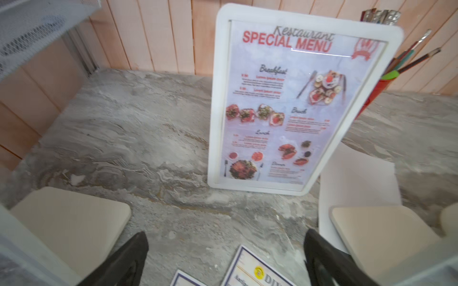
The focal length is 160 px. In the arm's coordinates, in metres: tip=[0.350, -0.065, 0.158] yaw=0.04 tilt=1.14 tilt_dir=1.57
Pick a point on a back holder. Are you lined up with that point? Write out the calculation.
Back holder: at (292, 103)
Where the gripper would land, going straight down: (216, 261)
Error right in the picture: about 0.075 m
Error up in the picture: about 0.124 m
Picture right, in the arm's axes = (cos(yaw), sin(yaw)) = (cos(0.04), sin(0.04)) = (0.999, 0.040)
Picture up, in the arm's axes = (-sin(yaw), cos(yaw)) = (-0.040, 0.999)
Move = error right * picture right + error up * picture up = 0.075 * (0.999, 0.040) + 0.124 * (-0.040, 0.999) = (0.070, 0.127) m
Target = tip + move = (0.350, -0.065) + (0.070, 0.127) = (0.420, 0.062) m
Length of the move = sqrt(0.070^2 + 0.127^2) = 0.145 m
Lined up (within 0.02 m)? 0.145 >= 0.02, so no
